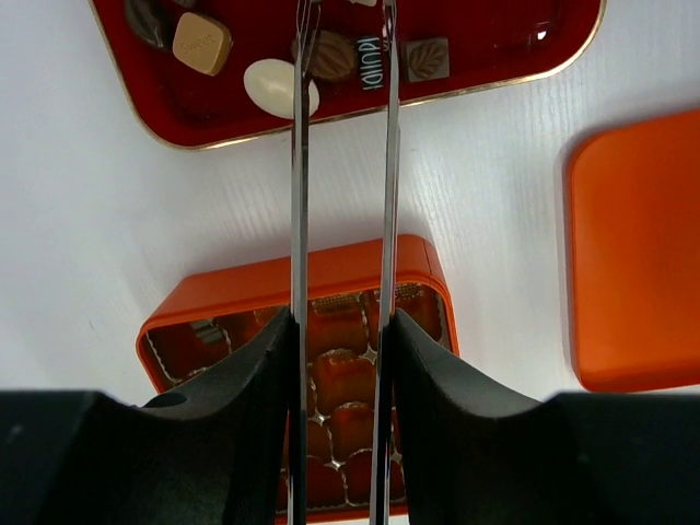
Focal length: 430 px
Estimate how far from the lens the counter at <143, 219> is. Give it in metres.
0.276
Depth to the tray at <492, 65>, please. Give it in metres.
0.222
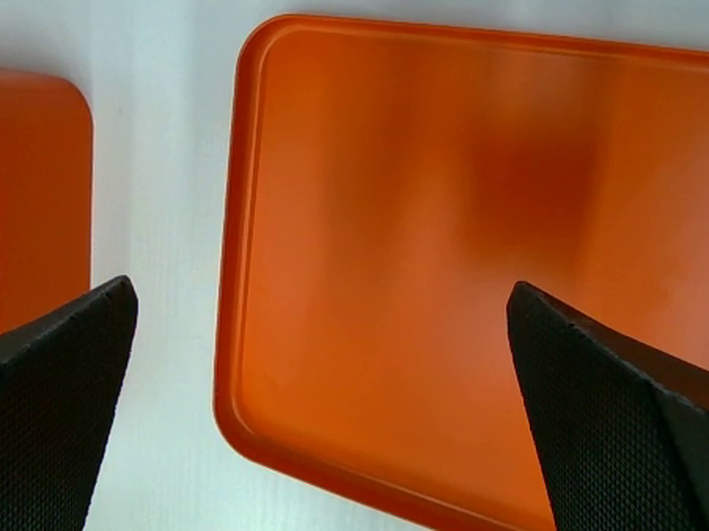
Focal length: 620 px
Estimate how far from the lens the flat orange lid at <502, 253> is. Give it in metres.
0.218
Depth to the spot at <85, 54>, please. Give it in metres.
0.259
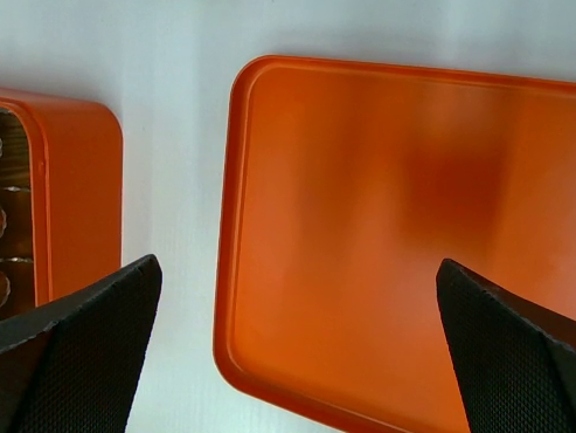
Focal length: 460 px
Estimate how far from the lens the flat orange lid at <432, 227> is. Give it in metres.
0.210
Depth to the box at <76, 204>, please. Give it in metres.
0.253
